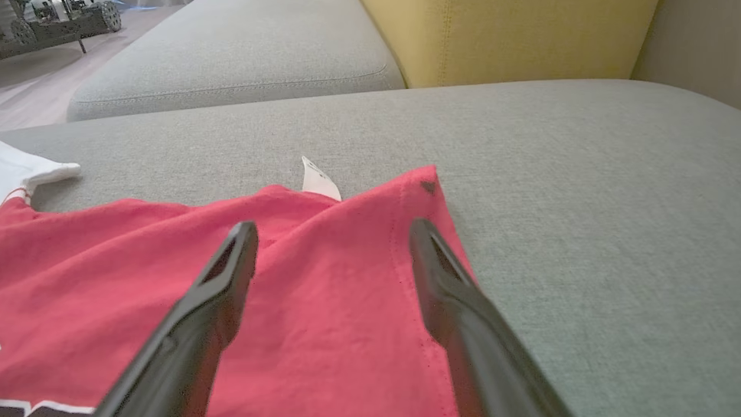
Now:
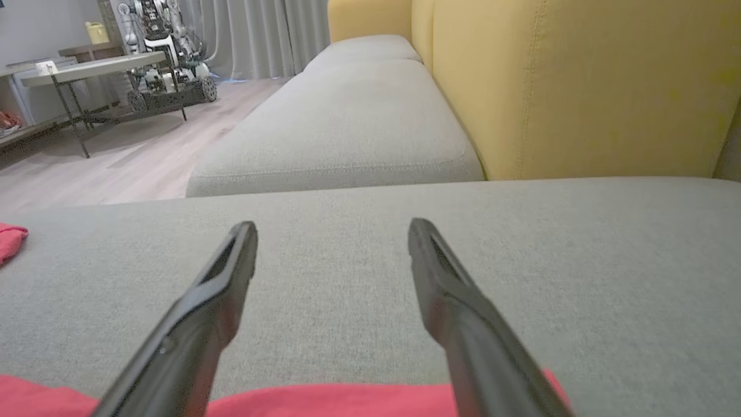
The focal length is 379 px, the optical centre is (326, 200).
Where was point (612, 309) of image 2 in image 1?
[535, 204]
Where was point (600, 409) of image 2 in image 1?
[523, 316]
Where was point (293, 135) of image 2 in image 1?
[193, 50]
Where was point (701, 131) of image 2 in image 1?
[621, 33]
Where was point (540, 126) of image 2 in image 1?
[463, 29]
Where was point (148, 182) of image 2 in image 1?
[42, 123]
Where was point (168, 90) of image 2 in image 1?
[61, 19]
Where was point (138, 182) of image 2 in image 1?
[28, 124]
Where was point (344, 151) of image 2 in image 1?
[252, 66]
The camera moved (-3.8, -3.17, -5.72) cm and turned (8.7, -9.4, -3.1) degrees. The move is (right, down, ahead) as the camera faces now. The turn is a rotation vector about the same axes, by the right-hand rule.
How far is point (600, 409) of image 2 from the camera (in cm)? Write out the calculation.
In image 1: (523, 316)
Lens distortion: too large to triangulate
Estimated depth ~ 19.5 cm
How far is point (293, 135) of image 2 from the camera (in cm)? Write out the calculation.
In image 1: (193, 50)
Lens distortion: small
Corrected for the turn = (193, 50) rotated by (-8.7, 9.4, 3.1) degrees = (270, 113)
Shift in x = 270 - 293 = -23 px
Pixels from centre = 270 - 326 = -56 px
Depth = (focal length * move right - pixels from centre * move ahead) / shift = (379 * (-3.8) - (-56) * (-5.72)) / (-23) = (-1440.2 - 320.32) / (-23) = -1760.52 / (-23) = 76.5 cm
